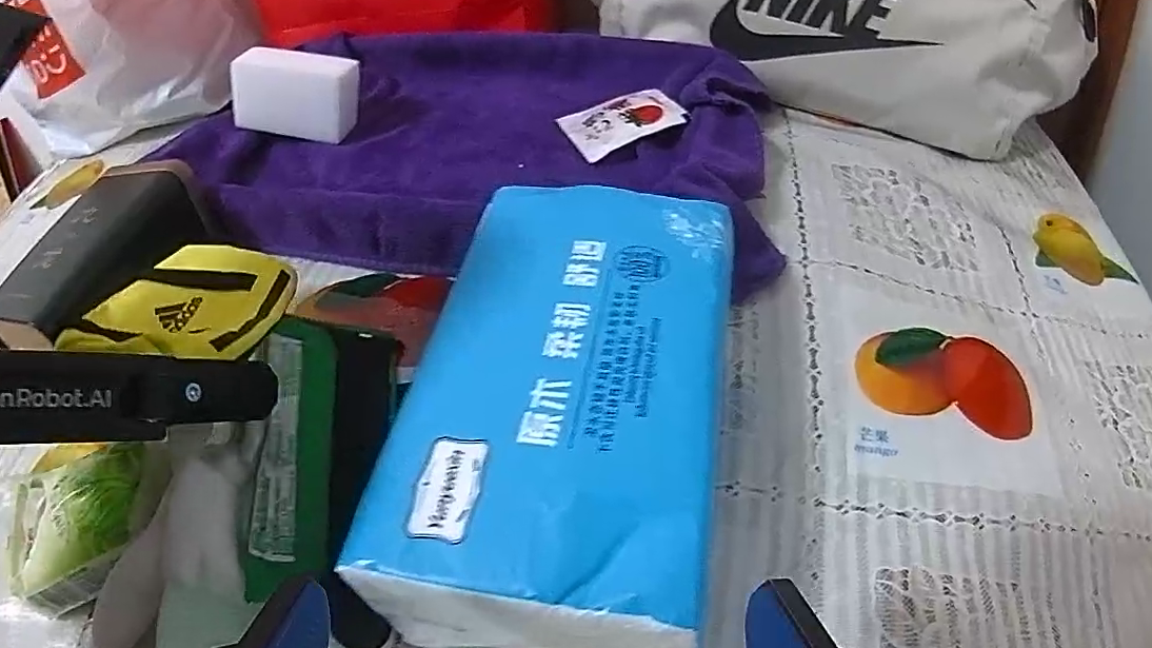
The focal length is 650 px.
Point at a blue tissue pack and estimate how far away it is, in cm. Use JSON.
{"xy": [533, 517], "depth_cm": 14.6}
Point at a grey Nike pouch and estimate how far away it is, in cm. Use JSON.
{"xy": [919, 14], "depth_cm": 28.2}
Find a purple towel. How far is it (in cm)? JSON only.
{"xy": [457, 109], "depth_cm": 38.6}
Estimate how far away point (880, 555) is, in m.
0.19
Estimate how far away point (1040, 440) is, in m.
0.20
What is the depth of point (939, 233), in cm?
28.2
